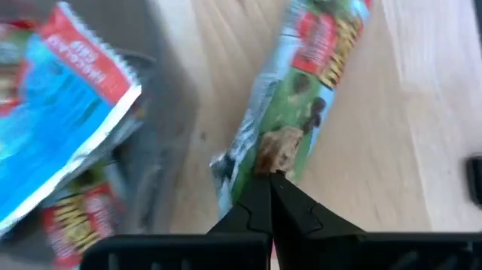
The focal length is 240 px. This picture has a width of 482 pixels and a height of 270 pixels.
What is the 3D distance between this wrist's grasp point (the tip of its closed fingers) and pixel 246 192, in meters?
0.028

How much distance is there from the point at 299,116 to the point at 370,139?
1.79 inches

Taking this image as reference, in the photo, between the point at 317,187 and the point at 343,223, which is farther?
the point at 317,187

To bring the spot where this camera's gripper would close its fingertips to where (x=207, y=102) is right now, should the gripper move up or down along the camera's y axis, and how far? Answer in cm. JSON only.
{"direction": "up", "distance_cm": 3.7}

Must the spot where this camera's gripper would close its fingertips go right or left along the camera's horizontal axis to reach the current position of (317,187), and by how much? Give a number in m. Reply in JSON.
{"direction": "right", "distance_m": 0.029}

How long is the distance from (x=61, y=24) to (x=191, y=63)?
5.4cm

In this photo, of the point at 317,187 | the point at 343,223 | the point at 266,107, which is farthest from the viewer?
the point at 317,187

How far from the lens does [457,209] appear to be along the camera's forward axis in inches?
5.09

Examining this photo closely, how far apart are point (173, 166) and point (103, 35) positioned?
0.074m

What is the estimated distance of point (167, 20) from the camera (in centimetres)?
12.1

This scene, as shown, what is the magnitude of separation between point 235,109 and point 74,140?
7.1cm

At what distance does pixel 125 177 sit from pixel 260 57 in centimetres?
9.2

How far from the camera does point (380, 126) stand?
0.125m

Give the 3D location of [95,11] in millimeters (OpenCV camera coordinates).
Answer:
(-74, -63, 121)

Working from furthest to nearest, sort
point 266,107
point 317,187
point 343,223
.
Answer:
point 317,187 > point 266,107 > point 343,223

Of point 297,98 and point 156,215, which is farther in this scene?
point 156,215

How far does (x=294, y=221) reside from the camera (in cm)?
6.6

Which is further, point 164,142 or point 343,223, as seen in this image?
point 164,142

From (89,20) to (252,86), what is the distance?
0.087 m

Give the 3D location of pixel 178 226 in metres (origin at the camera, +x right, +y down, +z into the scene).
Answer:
(-0.035, 0.048, 0.130)

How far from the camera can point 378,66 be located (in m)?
0.123

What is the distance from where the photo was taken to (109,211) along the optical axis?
0.120 m

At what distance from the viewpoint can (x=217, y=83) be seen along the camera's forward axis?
12.3 cm

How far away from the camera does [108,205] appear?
0.120m

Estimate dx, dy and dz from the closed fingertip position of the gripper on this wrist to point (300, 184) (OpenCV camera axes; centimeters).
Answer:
(2.0, 0.6, 1.9)

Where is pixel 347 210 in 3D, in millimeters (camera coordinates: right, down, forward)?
(56, 39, 129)

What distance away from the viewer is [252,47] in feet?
0.400
